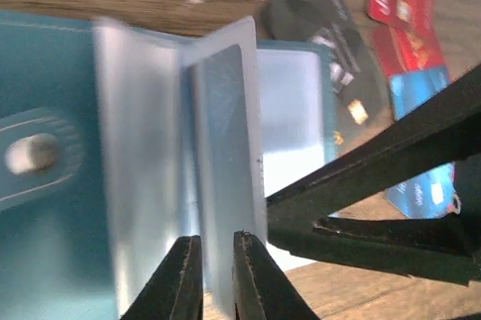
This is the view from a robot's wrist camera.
With the gripper not moving, is it right or left that the black card seen at 309,13 must go in the image to align with it?

left

To land on the black card seen at 309,13, should the blue credit card seen at 424,196 move up or down on screen?

up

Is the blue credit card seen at 424,196 located right or left of the gripper in the camera view?

right

